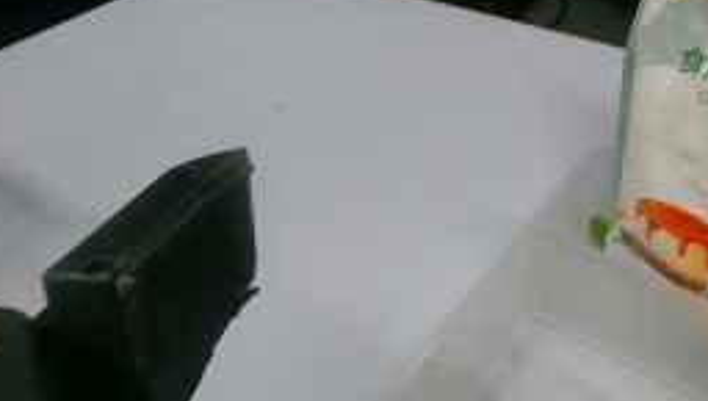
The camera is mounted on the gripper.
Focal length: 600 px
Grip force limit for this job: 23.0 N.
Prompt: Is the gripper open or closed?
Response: I can't tell, because only one dark finger is clearly visible.

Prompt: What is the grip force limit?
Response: 23.0 N

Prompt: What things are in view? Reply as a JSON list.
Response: ["dark gripper finger", "white table", "translucent plastic container", "clear bag of white contents"]

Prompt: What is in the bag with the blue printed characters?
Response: The characters are green; it holds something white.

Prompt: please estimate depth for the spot at pixel (x=76, y=355)
[meters]
Response: 0.069 m

